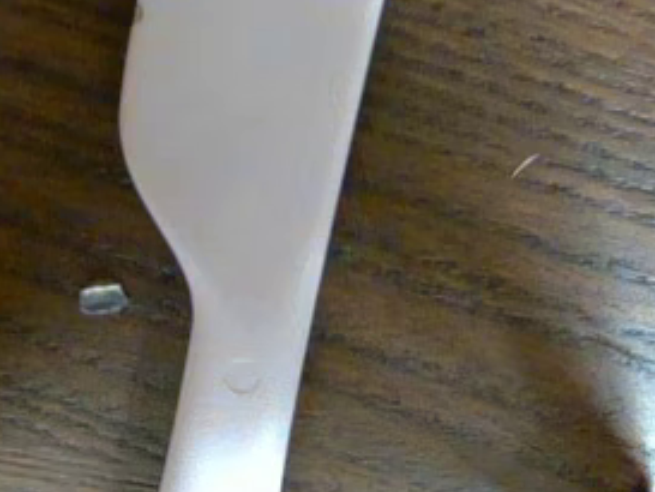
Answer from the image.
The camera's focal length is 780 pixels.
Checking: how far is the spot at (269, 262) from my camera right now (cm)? 8.0 centimeters.
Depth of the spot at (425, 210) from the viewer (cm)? 8.3 centimeters.
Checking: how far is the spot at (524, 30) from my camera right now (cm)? 7.7 centimeters.
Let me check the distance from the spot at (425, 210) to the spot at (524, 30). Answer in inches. 0.8 inches.
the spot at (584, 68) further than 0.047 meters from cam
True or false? True.
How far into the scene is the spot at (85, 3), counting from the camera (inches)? 2.9 inches.
